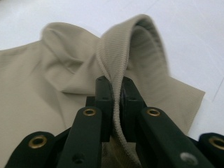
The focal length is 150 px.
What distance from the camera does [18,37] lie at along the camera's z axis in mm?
191

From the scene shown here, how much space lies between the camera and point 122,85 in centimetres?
9.6

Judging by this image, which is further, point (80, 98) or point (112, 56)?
point (80, 98)

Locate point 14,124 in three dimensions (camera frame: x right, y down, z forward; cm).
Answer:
(-8.7, 3.6, 12.8)

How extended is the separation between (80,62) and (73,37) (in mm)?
35

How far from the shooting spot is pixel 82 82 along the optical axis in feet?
0.439

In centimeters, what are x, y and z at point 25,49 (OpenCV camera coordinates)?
(-10.4, -4.2, 17.5)

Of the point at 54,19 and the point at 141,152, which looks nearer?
the point at 141,152

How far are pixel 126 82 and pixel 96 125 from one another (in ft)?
0.141

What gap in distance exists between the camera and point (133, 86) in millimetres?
95

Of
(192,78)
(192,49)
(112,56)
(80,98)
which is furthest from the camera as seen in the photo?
(192,49)

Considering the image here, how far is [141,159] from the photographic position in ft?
0.240

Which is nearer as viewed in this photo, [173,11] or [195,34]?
[195,34]

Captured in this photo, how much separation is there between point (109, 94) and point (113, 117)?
0.013 metres

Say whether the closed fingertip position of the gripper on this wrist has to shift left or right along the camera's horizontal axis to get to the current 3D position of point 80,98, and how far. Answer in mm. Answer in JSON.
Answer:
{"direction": "left", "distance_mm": 28}

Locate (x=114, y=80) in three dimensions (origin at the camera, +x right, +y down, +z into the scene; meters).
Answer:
(0.002, -0.002, 0.096)

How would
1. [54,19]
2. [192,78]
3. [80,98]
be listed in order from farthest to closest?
[54,19] → [192,78] → [80,98]

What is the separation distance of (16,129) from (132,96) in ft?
0.356

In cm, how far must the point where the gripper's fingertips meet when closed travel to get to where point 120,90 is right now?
2.0

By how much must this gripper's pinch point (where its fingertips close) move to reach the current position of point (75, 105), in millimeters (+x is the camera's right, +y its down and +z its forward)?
(-32, 12, 16)

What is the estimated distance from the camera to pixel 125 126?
81mm

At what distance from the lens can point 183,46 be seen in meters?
0.186

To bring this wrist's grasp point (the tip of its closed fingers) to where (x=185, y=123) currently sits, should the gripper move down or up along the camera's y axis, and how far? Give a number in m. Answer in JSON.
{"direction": "down", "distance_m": 0.024}

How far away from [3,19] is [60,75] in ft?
0.493

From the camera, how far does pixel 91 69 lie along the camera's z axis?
13.6cm

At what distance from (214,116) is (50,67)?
0.161 metres

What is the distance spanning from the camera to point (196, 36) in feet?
0.641
